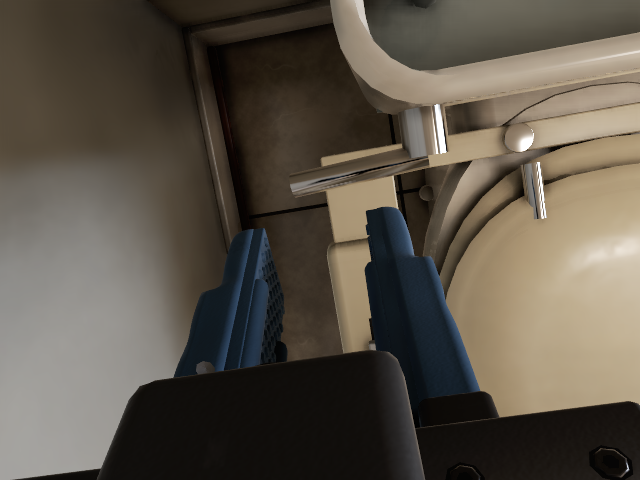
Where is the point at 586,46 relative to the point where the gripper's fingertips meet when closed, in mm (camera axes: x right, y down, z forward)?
(95, -75, 22)

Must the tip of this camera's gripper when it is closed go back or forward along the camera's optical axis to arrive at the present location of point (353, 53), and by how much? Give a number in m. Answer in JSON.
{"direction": "forward", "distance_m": 0.027}

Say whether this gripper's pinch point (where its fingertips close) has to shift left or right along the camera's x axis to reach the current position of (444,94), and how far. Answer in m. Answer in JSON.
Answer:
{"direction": "right", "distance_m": 0.045}

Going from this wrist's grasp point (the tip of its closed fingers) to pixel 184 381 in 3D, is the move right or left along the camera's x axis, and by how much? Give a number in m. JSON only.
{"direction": "left", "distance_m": 0.016}

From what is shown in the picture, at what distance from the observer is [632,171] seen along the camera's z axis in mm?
443

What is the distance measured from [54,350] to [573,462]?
367mm

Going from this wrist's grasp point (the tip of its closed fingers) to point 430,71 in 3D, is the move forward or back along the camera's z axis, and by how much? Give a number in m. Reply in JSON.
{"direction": "forward", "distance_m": 0.027}

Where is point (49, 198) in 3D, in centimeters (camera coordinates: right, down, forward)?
(-20.2, -3.1, 37.4)

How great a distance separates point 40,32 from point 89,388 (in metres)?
0.28

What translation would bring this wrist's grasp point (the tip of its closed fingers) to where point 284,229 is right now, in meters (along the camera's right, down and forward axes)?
(-0.065, -0.024, 0.748)

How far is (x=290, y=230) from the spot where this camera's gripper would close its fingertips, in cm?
74.9

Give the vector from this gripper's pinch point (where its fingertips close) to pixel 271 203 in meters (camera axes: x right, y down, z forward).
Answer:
(-0.088, -0.071, 0.741)

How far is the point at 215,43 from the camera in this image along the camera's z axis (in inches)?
33.12

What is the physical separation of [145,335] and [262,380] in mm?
475

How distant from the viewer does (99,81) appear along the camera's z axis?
481 millimetres

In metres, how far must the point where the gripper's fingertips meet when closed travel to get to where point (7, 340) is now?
0.25

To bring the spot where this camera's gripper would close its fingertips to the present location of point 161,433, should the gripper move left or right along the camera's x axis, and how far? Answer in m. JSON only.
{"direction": "left", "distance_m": 0.017}

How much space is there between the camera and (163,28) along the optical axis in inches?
27.06

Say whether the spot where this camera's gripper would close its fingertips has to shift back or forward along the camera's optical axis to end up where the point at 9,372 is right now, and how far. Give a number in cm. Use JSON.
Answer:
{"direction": "forward", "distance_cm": 14.9}

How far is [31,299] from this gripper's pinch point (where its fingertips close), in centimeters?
26.7
